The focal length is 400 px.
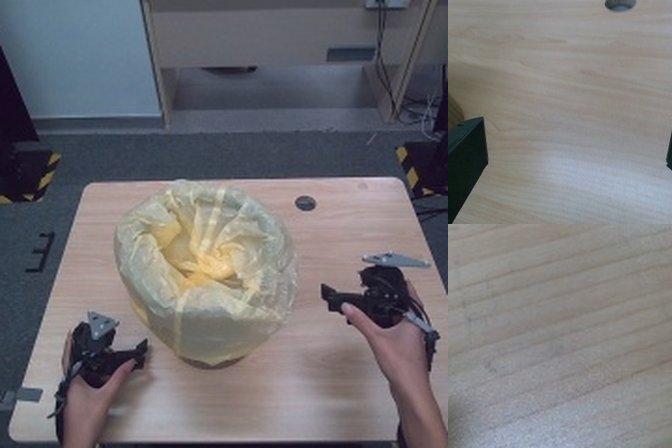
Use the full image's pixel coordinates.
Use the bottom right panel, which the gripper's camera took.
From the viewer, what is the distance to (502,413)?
0.110m

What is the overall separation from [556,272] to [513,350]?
3.0cm

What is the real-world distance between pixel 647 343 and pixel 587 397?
0.024 metres

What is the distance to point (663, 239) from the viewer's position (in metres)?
0.137

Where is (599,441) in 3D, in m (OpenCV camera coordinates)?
(0.010, 0.028, 0.106)

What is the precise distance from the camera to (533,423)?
0.356 ft

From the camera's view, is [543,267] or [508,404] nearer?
[508,404]

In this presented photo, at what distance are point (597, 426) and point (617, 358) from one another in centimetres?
2.1

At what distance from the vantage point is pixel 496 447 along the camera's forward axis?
10.5cm

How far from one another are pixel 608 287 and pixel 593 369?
0.093 feet

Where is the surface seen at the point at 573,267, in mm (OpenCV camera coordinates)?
(4, -22, 132)

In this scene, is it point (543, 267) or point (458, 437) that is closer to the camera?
point (458, 437)

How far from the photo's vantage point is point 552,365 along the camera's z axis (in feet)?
0.381

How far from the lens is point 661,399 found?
111 mm

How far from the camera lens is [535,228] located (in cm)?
13.9

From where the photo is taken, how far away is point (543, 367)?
116 mm

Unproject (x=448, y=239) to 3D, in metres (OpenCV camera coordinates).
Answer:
(-0.037, -0.032, 0.137)

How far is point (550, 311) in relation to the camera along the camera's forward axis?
124 millimetres
